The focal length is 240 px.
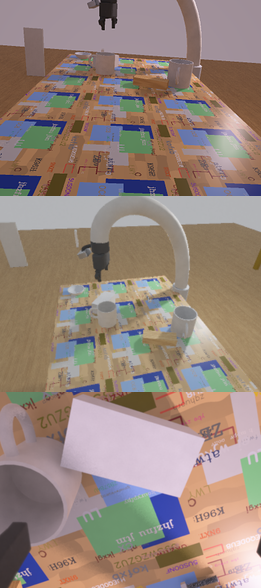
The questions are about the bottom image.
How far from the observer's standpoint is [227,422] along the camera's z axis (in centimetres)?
24.9

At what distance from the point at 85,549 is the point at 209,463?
0.186 m

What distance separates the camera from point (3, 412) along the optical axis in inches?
7.13

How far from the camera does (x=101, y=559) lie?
0.319 metres

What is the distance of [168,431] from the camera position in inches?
7.79

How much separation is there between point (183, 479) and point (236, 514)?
0.122 m

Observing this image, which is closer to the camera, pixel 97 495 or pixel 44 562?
pixel 97 495

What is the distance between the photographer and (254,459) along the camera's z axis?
267 millimetres

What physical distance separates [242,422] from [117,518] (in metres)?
0.174

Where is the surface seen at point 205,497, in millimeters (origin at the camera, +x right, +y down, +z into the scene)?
(88, 9, 285)

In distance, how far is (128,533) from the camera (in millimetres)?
302

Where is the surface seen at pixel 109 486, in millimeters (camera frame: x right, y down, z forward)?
(-23, -4, 275)

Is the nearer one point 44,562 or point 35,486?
point 35,486

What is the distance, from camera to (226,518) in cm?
29.8

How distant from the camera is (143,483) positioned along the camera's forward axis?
0.217 meters

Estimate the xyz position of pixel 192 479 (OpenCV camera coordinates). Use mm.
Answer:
(70, -12, 274)

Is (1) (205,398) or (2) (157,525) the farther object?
(2) (157,525)

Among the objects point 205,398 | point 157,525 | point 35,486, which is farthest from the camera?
point 157,525

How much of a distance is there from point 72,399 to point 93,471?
8.0 cm

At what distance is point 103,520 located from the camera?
0.293m

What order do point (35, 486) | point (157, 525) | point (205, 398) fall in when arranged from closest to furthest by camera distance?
1. point (205, 398)
2. point (35, 486)
3. point (157, 525)

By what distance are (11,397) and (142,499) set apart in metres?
0.171
